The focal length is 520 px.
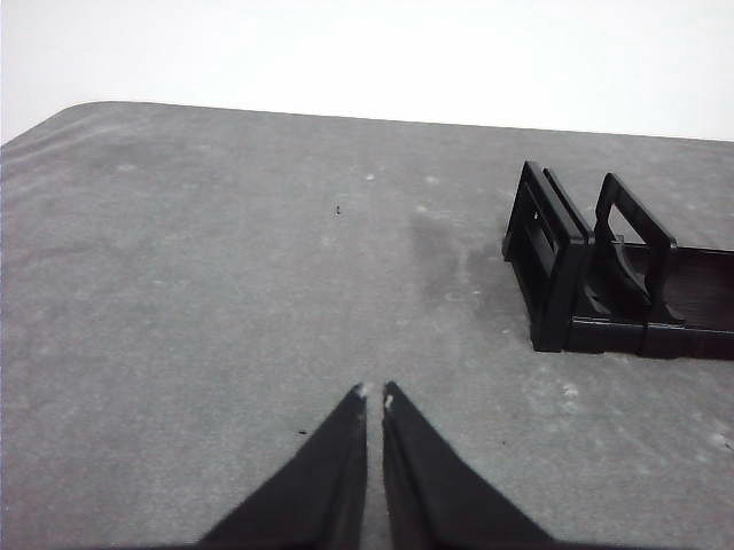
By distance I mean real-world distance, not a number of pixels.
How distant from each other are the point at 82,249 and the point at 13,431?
0.172 meters

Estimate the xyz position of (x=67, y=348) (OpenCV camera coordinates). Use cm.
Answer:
(-17.4, 4.2, 29.5)

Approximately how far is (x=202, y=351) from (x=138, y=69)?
1.760 ft

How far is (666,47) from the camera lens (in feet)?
2.181

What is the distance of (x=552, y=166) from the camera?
60.0cm

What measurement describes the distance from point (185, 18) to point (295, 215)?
14.66 inches

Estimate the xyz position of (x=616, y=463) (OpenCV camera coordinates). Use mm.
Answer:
(117, 92, 255)

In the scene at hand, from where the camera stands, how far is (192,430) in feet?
0.832

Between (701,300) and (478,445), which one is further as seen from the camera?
(701,300)

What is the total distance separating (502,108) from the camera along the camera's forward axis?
0.707 meters

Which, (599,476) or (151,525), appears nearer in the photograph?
(151,525)

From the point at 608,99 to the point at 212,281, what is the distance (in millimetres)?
595

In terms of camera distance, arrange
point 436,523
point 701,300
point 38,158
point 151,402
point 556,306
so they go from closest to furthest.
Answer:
point 436,523, point 151,402, point 556,306, point 701,300, point 38,158

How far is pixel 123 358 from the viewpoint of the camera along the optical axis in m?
0.292

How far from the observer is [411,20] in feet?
2.131

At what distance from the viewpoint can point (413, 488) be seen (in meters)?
0.078

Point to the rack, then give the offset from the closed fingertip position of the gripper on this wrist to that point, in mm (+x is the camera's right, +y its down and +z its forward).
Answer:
(608, 276), offset (168, -29, 255)

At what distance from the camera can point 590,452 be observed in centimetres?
26.0
